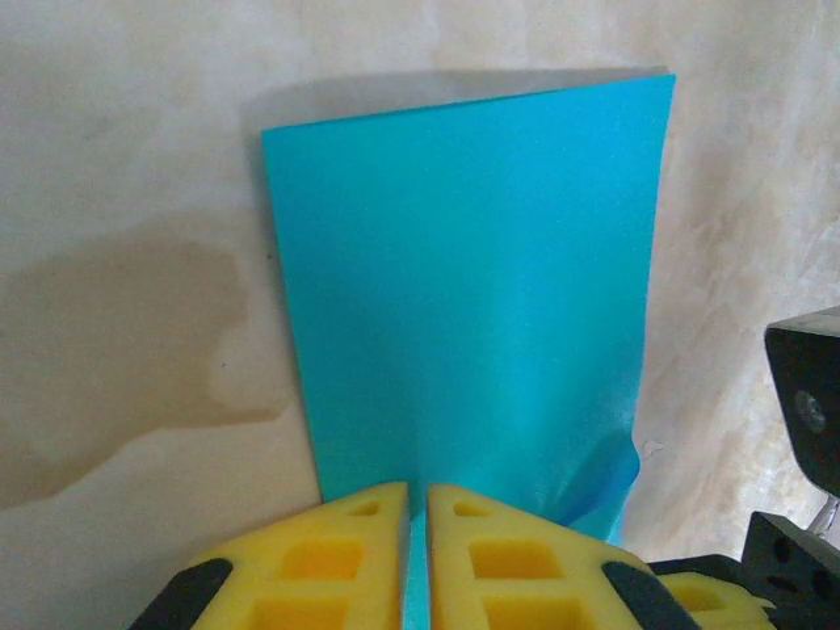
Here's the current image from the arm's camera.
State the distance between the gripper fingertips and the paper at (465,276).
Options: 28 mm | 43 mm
43 mm
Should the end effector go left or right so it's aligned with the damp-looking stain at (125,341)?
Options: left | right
left
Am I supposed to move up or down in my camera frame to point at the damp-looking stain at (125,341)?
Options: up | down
up
